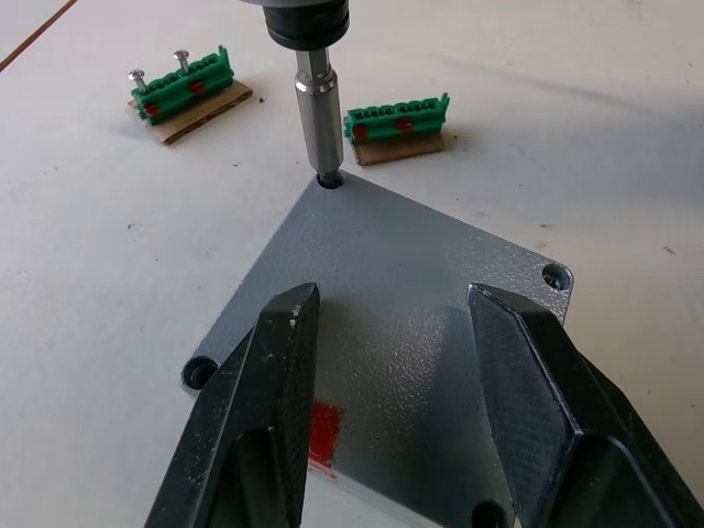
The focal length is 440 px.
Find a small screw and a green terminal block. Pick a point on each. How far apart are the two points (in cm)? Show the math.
Small screw: at (135, 76), depth ≈ 18.1 cm
Green terminal block: at (372, 123), depth ≈ 19.1 cm
Gap across the image ≈ 10.2 cm
Depth gap = 19.1 - 18.1 = 1.0 cm
Straight-line distance = √(gap across the image² + depth gap²) = √(10.2² + 1.0²) = 10.2 cm
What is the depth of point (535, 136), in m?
0.215
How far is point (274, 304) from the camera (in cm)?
8.4
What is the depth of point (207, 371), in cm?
9.5
